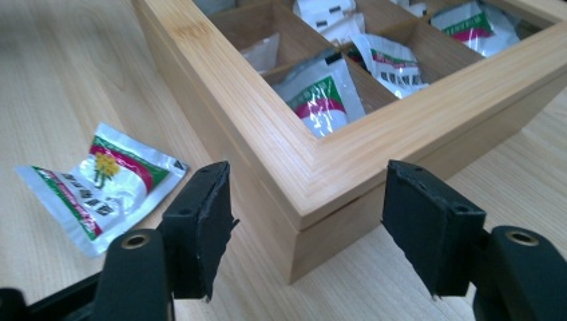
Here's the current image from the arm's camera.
Could you estimate how much farther point (175, 151) is from the camera than point (297, 175)? Give it in centimeters. Digits only. Answer: 11.7
Could you estimate how much farther point (300, 216) is from the camera than point (195, 216)? Give it in centimeters. Digits only. Answer: 2.5
Give the depth of point (242, 186) relative to the camera. Give it in centimeters. Digits only. Answer: 15.3
How far apart are point (175, 151) and point (297, 175) in real space, point to point? Give it in centimeters. Digits only. Answer: 14.5
Calculate the distance from point (19, 252) to point (242, 186). Give it in centimeters. Digits only. Answer: 14.1
